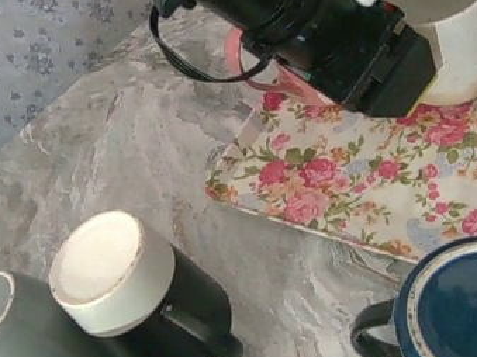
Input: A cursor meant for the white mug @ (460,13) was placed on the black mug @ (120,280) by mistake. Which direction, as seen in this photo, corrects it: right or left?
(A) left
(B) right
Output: (B)
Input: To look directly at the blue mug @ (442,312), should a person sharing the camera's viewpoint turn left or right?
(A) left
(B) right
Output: (B)
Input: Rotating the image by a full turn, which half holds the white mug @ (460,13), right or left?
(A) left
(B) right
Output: (B)
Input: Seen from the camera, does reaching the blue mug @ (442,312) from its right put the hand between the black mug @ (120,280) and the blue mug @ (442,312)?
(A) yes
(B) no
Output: (B)
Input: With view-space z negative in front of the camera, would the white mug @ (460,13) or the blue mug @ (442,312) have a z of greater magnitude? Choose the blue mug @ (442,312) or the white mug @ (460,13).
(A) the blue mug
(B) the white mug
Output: (B)
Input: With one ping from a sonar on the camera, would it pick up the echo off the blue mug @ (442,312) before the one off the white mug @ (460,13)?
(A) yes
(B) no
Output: (A)
